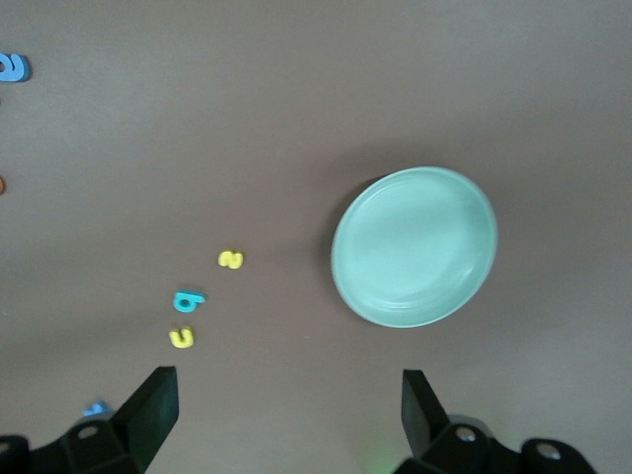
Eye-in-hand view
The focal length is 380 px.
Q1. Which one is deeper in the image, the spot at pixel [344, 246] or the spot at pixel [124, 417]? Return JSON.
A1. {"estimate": "spot at pixel [344, 246]"}

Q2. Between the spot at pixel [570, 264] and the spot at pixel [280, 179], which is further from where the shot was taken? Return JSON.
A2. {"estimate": "spot at pixel [570, 264]"}

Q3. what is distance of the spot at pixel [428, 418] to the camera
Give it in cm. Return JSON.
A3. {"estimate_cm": 11.4}

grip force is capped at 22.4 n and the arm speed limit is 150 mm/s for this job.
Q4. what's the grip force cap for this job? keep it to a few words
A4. 22.4 n

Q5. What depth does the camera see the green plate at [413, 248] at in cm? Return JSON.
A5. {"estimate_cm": 46.5}

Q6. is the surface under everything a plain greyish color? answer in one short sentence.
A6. yes, it's a plain grey surface.

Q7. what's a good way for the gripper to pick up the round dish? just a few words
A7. pinch it gently by the rim

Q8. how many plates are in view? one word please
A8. one

